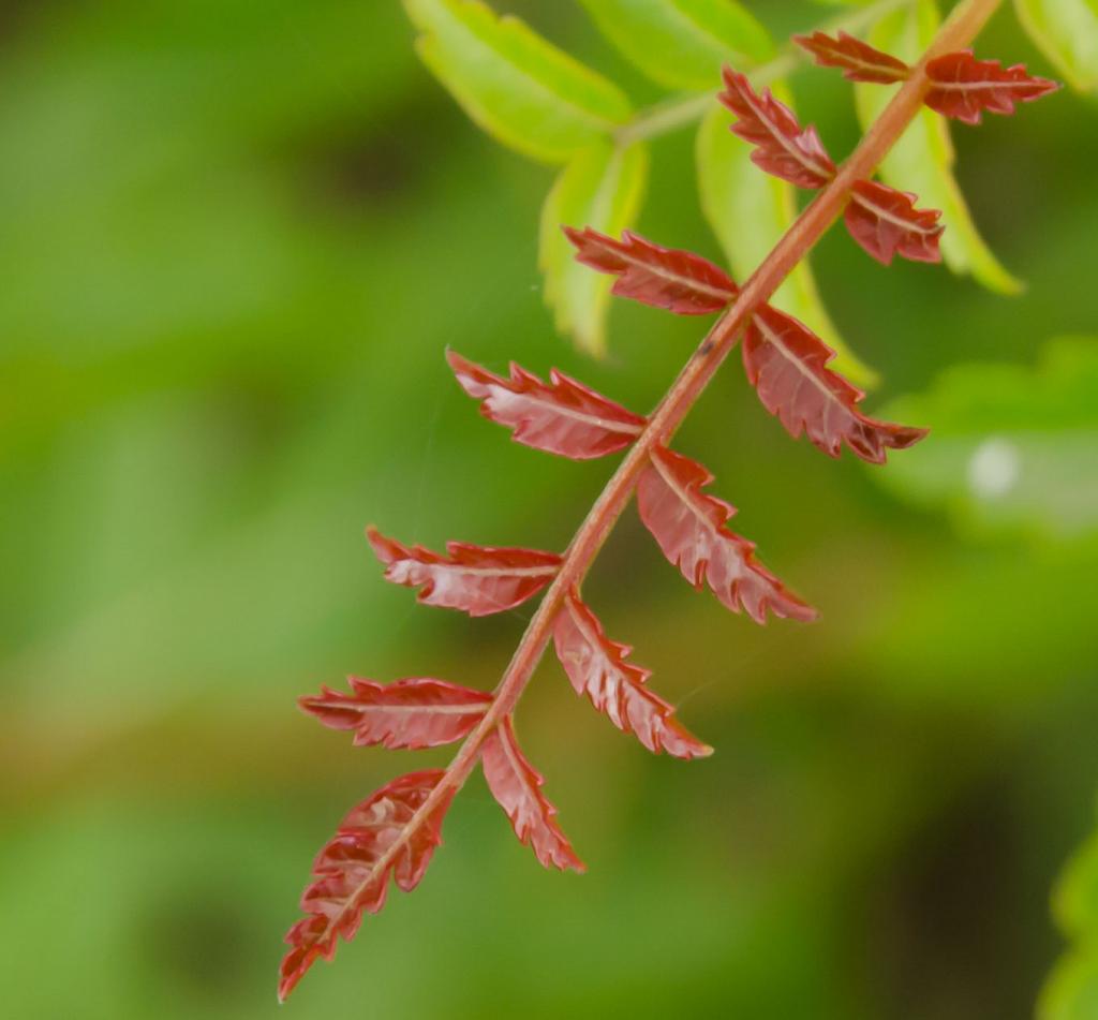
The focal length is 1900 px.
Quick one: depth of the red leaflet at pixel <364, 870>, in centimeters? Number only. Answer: 15.7
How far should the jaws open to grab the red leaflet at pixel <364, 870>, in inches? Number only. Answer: 0.3
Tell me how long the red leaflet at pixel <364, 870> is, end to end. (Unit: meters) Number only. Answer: 0.023
